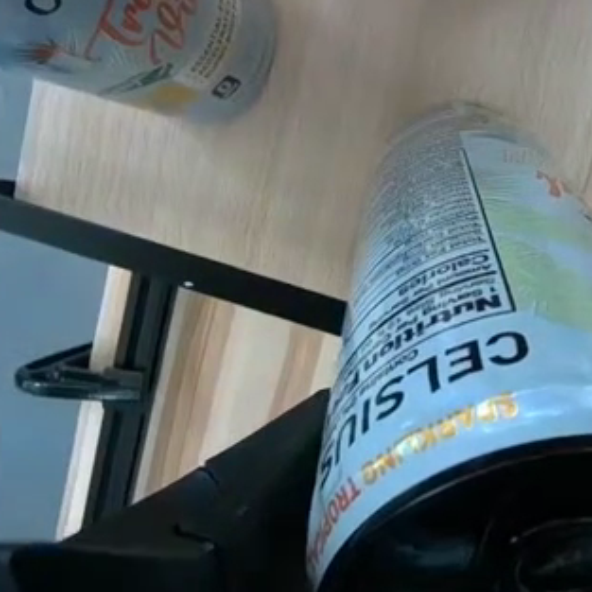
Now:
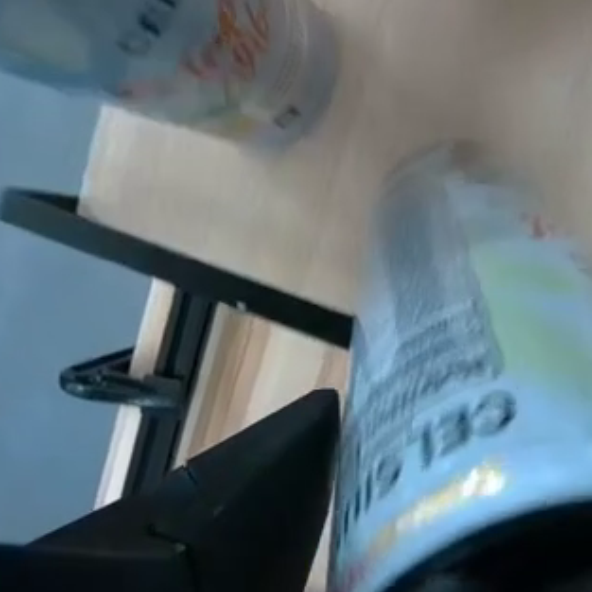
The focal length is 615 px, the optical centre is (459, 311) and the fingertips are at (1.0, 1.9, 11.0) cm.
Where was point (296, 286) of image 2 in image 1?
[250, 264]
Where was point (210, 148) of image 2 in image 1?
[150, 124]
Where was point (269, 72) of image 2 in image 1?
[199, 37]
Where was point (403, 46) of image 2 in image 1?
[345, 9]
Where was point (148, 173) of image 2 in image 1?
[87, 153]
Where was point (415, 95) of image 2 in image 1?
[358, 62]
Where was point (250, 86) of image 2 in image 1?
[180, 51]
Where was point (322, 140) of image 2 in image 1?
[264, 111]
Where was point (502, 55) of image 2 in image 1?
[445, 17]
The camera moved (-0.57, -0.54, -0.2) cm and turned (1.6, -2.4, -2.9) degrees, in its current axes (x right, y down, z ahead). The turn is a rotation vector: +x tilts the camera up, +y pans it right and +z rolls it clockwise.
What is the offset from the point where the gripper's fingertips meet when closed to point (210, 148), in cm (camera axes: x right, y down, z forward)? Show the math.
In image 1: (150, 124)
Lens distortion: small, but the point shifts too little to triangulate reliably
Estimated depth ~ 21.9 cm
Right of the camera = (x - centre x) * depth / focal length = (210 - 459) * 21.9 / 615 = -8.9 cm
Down from the camera = (y - centre y) * depth / focal length = (148 - 311) * 21.9 / 615 = -5.8 cm
From the fingertips = (right, down, depth) - fingertips = (-8.9, -5.8, 21.9) - (1.0, 1.9, 11.0) = (-9.9, -7.7, 10.9) cm
Would the fingertips close on that exact spot? no
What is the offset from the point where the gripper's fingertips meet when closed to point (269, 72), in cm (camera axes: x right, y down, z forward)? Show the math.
In image 1: (199, 37)
Lens distortion: small
With the camera's turn undone = (199, 37) rotated by (-1.6, 2.4, 2.9) degrees = (245, 50)
Disparity in x = 245 - 269 = -24 px
Pixels from centre = 245 - 459 = -214 px
Depth = (focal length * move right - pixels from centre * move ahead) / disparity = (615 * (-0.57) - (-214) * (-0.2)) / (-24) = (-350.55 - 42.8) / (-24) = -393.35 / (-24) = 16.4 cm
Right of the camera = (x - centre x) * depth / focal length = (269 - 459) * 16.4 / 615 = -5.1 cm
Down from the camera = (y - centre y) * depth / focal length = (72 - 311) * 16.4 / 615 = -6.4 cm
From the fingertips = (right, down, depth) - fingertips = (-5.1, -6.4, 16.4) - (1.0, 1.9, 11.0) = (-6.1, -8.3, 5.4) cm
Would the fingertips close on that exact spot? no
